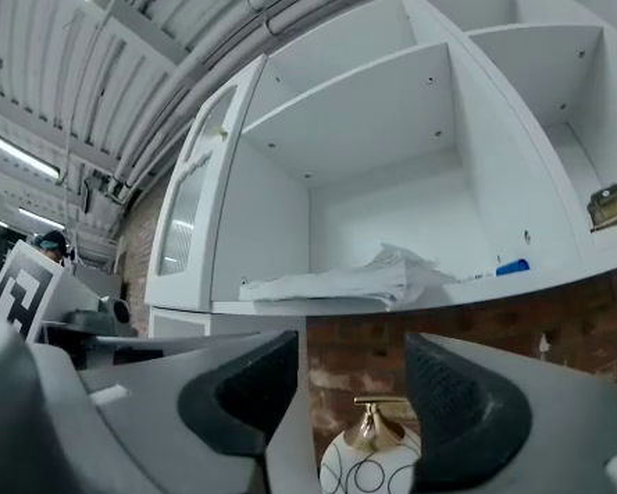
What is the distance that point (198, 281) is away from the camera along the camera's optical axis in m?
0.298

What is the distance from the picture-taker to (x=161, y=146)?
5.377 feet

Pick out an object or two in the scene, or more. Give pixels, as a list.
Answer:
- vase [370,473]

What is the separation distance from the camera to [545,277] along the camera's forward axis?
0.087m

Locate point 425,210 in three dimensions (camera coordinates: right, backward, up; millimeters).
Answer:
(229, -365, 69)

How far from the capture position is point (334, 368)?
1.559ft

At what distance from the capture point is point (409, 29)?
31.8 centimetres

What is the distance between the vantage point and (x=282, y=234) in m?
0.453

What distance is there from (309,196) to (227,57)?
113.3 centimetres

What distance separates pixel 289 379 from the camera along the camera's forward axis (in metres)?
0.112

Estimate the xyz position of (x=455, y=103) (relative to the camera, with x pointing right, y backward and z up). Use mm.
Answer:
(230, -240, 233)

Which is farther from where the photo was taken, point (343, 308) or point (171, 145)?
point (171, 145)

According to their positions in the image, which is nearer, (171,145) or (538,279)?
(538,279)

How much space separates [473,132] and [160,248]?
64.3cm

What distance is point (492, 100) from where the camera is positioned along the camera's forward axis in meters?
0.128

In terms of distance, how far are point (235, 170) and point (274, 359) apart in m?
0.348

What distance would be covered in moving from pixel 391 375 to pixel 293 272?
30.4 centimetres

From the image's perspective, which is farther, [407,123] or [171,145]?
[171,145]
